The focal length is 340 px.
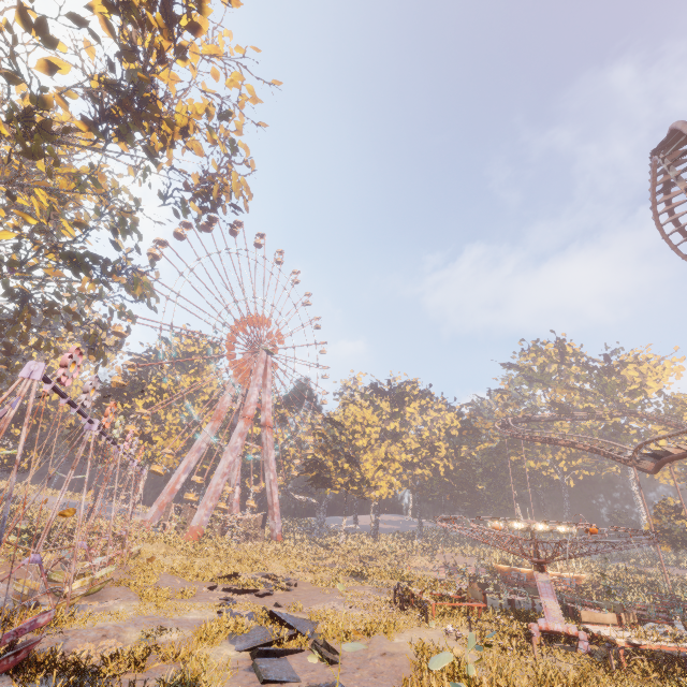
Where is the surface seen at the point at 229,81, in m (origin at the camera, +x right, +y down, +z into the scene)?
(-5.77, -13.24, 17.33)

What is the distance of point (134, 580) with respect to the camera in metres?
17.1

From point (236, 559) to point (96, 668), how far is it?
21.8 metres

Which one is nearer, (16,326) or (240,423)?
(16,326)

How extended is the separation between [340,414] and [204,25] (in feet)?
142

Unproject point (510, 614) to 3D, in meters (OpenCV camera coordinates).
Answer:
(7.81, 12.69, 16.08)

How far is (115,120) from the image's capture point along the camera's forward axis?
16328mm

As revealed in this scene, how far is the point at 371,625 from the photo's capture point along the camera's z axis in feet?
37.8

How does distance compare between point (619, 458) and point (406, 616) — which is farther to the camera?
point (619, 458)

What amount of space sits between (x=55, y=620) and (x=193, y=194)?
20.6 metres

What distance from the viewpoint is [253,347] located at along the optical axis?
5406cm

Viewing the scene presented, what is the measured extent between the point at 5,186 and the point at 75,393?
219 ft

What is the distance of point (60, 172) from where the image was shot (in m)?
20.4

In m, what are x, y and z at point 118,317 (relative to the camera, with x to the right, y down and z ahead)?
(-16.48, -1.93, 25.17)

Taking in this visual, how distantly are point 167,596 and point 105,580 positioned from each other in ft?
8.64

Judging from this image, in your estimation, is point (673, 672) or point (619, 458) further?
point (619, 458)

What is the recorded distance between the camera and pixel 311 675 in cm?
880

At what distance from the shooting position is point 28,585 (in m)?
12.3

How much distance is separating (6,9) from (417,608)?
1152 inches

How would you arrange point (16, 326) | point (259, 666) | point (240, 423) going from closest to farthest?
point (259, 666), point (16, 326), point (240, 423)

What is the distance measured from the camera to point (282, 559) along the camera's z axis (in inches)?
1126

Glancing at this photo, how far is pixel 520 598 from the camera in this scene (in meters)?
13.1

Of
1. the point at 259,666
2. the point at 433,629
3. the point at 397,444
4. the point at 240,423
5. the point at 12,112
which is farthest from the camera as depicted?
the point at 397,444
